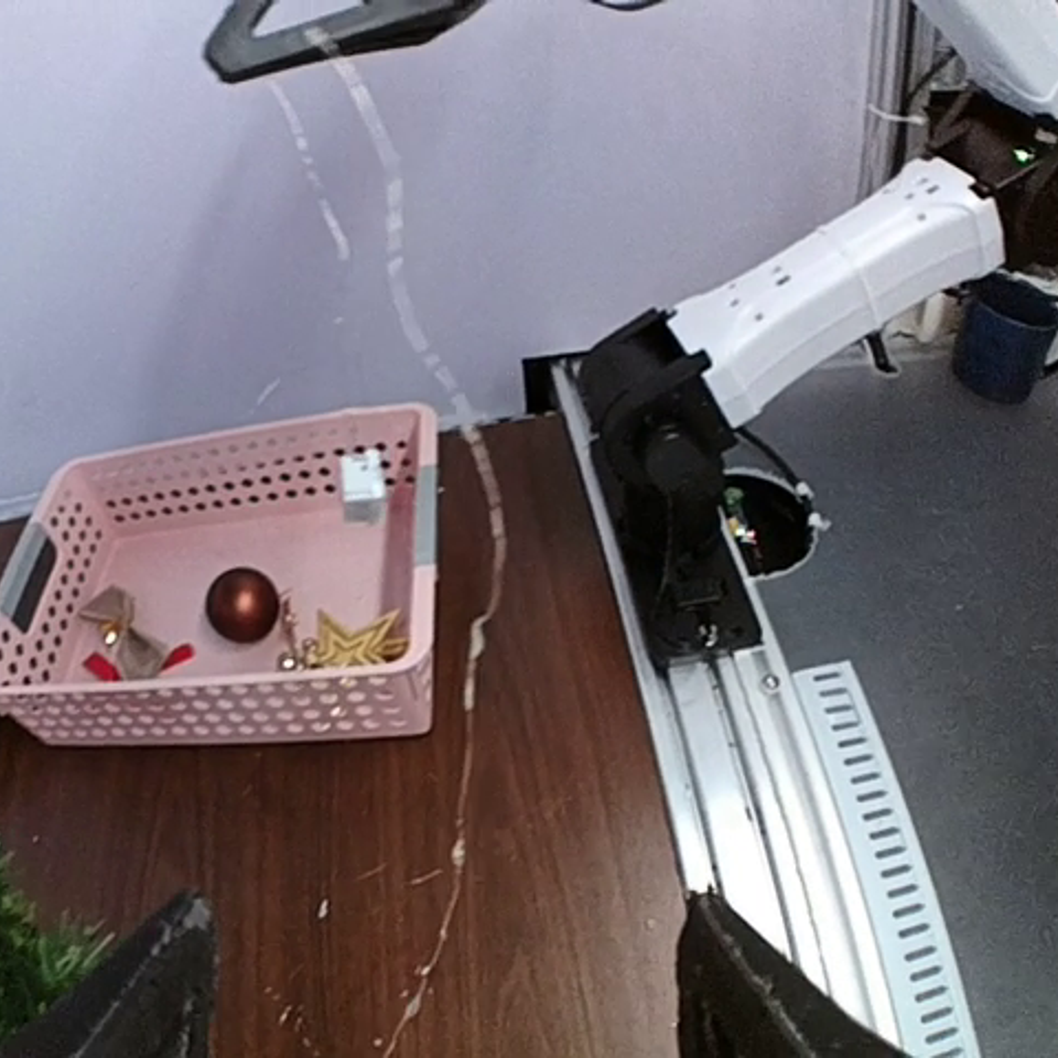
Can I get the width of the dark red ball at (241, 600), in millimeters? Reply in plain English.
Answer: Edge to edge, the dark red ball at (241, 600) spans 46 mm.
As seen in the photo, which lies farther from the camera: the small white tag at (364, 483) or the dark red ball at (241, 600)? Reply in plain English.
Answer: Of the small white tag at (364, 483) and the dark red ball at (241, 600), the one farther from the camera is the small white tag.
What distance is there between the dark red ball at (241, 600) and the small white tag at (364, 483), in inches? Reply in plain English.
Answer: A straight line from the dark red ball at (241, 600) to the small white tag at (364, 483) would be 5.1 in long.
